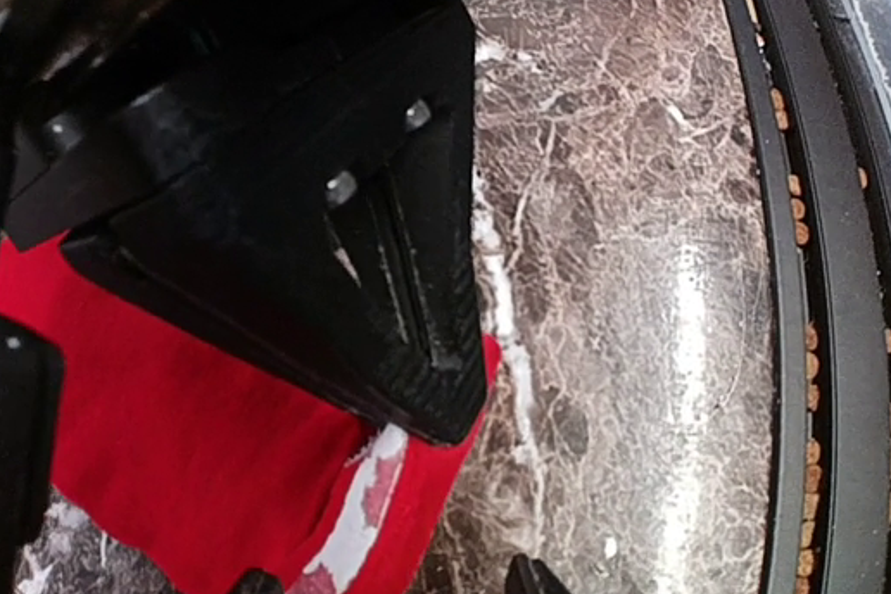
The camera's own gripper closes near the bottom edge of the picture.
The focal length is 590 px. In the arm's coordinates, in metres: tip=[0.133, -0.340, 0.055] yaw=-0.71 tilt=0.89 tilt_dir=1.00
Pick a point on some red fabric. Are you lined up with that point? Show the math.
Red fabric: pixel (201, 460)
Spot straight below the gripper: (408, 581)
Error right in the image ≈ -0.057 m
Error up in the image ≈ 0.029 m
Image right, in the arm's axes = (cos(yaw), sin(yaw)) = (cos(-0.71), sin(-0.71)) = (0.758, -0.652)
Image up, in the arm's axes = (-sin(yaw), cos(yaw)) = (0.652, 0.758)
Move = error right × image right + error up × image up = -0.057 × (0.758, -0.652) + 0.029 × (0.652, 0.758) = (-0.024, 0.059) m
Target = tip + move = (0.133, -0.340) + (-0.024, 0.059) = (0.109, -0.281) m
Distance to move = √((-0.024)² + 0.059²) = 0.064 m
Lined up (within 0.02 m)? 0.064 ≥ 0.02, so no
